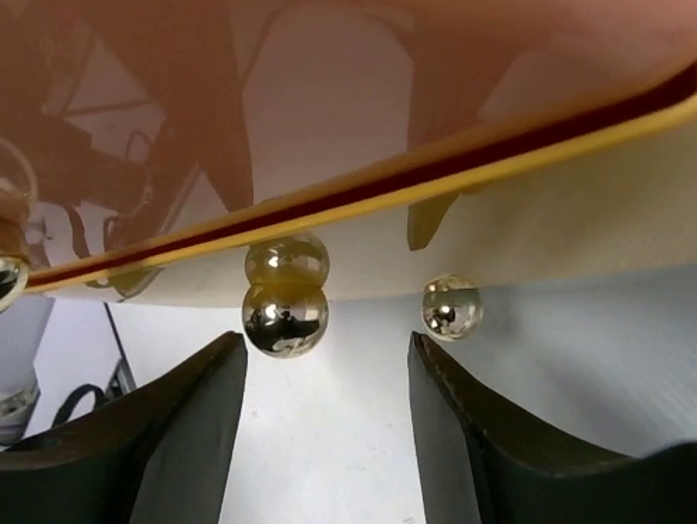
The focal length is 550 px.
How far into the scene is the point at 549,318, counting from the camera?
0.232 meters

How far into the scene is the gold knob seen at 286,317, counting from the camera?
0.138 meters

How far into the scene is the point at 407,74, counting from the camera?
0.063 meters

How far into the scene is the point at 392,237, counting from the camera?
0.125 meters

